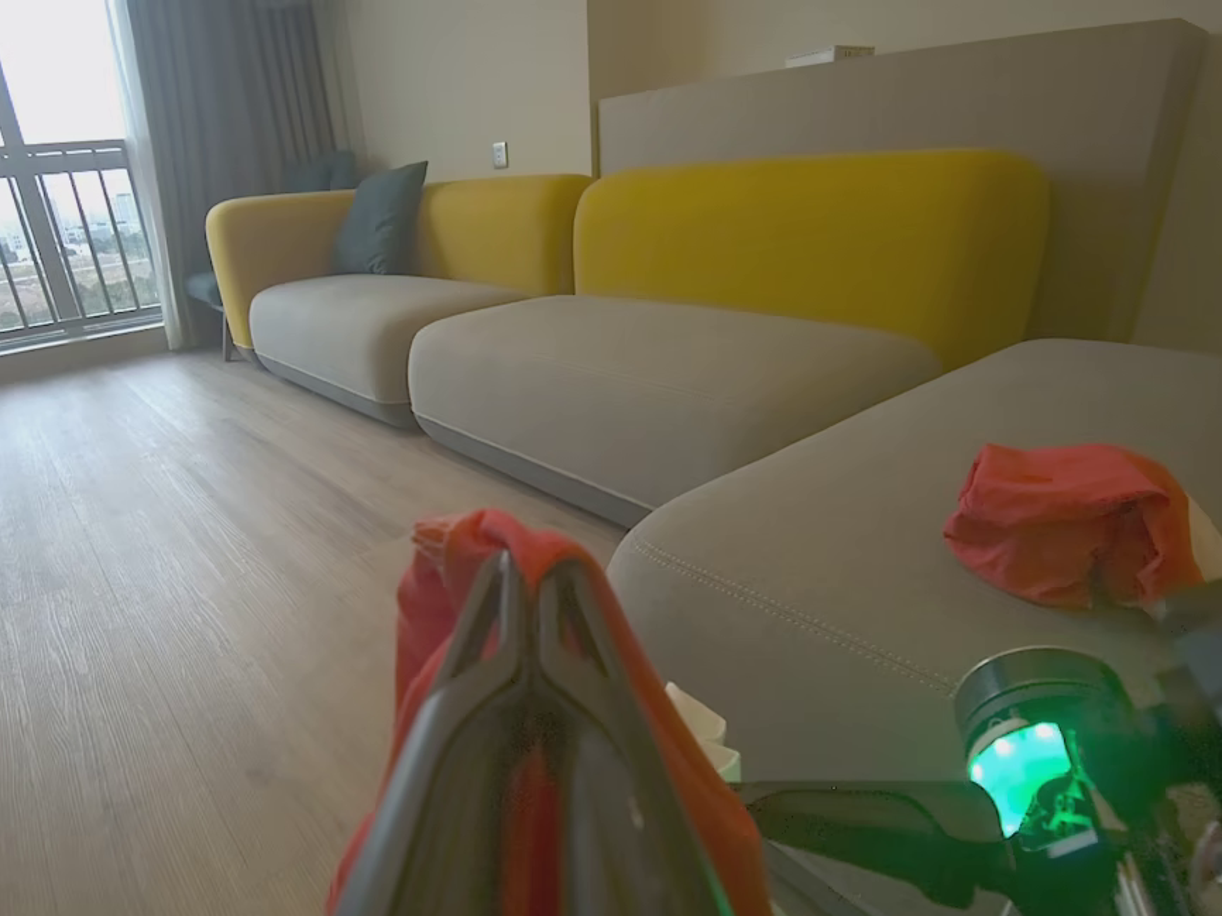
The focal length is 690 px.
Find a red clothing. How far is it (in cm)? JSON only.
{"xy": [1067, 510], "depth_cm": 44.4}
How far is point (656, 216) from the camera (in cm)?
175.9
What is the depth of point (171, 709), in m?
1.01
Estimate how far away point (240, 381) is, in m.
2.70
